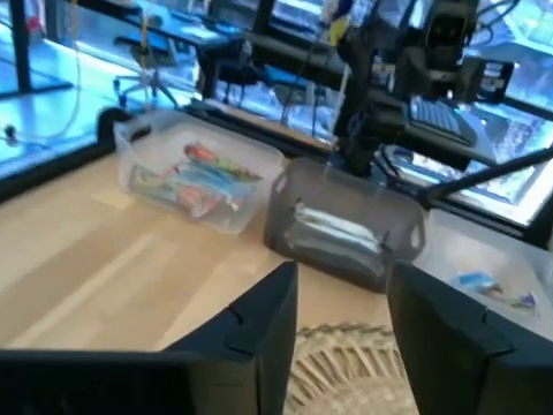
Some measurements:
Less than 23 cm from the camera: is that where the spot at (479, 97) is?
no
Tell me how far into the scene the spot at (38, 53) sits, measured from the camera. Report lengths in centimeters.
329.2 cm
distance from camera to the spot at (438, 323) (centimeters)?
6.9 cm
20 cm: is the spot at (119, 279) farther than that from the camera?
yes
Given the spot at (160, 198) and the spot at (221, 53), return the one farther from the camera.
the spot at (221, 53)
Please compute the straight-line distance between the spot at (221, 53) and the spot at (438, 323). Report lengths in centimeters.
231.4 cm
Does the spot at (351, 380) lie beyond 60 cm of the camera?
no
